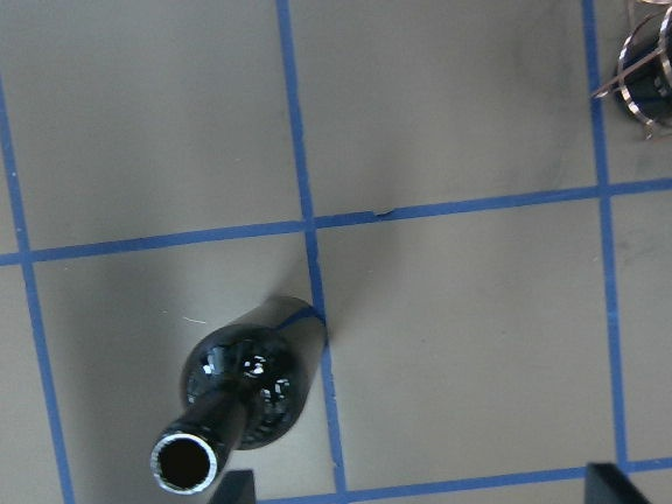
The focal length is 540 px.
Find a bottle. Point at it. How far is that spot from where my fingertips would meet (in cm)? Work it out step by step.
Where the fingertips would meet: at (416, 479), depth ≈ 16.0 cm
Bottle: at (247, 373), depth ≈ 28.7 cm
Forward = object depth − fingertip depth = 28.7 − 16.0 = 12.7 cm
Right of the fingertips ≈ -8.1 cm
Down from the fingertips ≈ -0.8 cm
Total distance = √(forward² + right² + down²) = √(12.7² + (-8.1)² + (-0.8)²) = 15.1 cm
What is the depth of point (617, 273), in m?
0.451
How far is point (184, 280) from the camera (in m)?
0.454
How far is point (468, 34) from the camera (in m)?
0.433
